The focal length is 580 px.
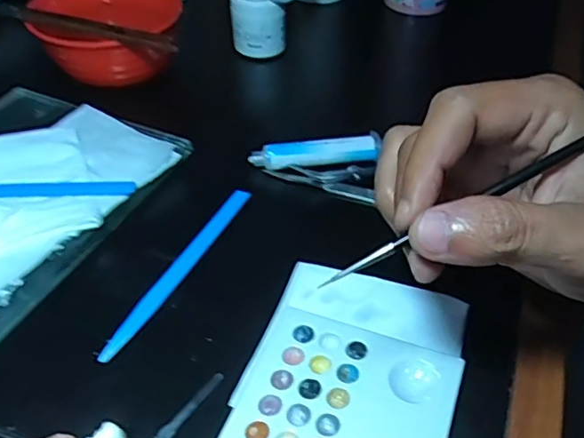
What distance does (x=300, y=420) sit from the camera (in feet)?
0.839

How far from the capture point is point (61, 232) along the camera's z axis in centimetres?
34.0

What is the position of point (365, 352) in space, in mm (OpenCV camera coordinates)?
(36, 65, 280)

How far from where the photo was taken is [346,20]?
0.590 metres

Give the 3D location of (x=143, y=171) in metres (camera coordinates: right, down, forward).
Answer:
(-0.092, -0.029, 0.377)

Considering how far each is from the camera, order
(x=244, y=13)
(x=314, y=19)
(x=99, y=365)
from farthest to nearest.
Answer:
(x=314, y=19) → (x=244, y=13) → (x=99, y=365)

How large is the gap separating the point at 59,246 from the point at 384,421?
0.664 feet

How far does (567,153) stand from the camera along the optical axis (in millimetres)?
205

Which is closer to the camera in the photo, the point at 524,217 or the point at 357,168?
the point at 524,217

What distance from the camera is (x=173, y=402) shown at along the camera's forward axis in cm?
27.3

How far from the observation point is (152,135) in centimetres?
41.0

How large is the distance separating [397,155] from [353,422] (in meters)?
0.118

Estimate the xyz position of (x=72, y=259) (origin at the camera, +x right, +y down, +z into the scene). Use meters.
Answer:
(-0.122, 0.024, 0.339)

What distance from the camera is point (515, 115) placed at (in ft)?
0.670

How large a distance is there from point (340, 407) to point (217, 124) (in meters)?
0.375

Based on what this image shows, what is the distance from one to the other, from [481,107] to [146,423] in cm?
19.6

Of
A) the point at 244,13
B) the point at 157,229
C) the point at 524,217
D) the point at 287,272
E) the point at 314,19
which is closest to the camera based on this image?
the point at 524,217

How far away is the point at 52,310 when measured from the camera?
319 mm

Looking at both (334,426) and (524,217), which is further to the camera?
(334,426)

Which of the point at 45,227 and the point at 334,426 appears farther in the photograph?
the point at 45,227

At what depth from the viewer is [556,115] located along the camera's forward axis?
8.08 inches

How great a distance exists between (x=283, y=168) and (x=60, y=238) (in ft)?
0.462

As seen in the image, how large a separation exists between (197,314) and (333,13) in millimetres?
387
